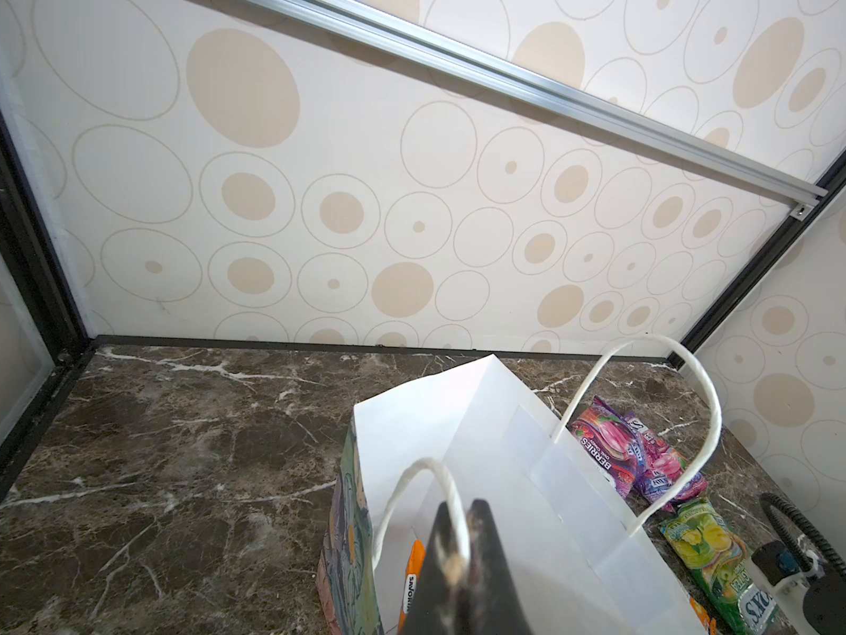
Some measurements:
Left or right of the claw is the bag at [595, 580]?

right

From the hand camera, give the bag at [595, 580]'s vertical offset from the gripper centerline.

down 0.148 metres

